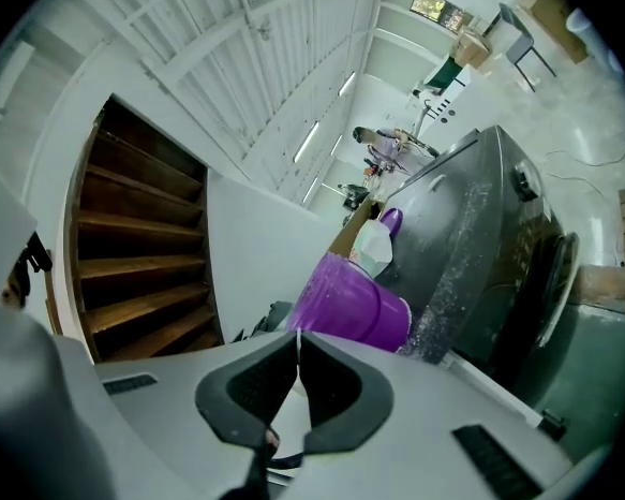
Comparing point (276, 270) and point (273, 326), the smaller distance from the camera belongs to point (273, 326).
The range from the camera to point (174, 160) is 98.5 cm.
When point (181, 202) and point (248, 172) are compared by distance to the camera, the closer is point (181, 202).
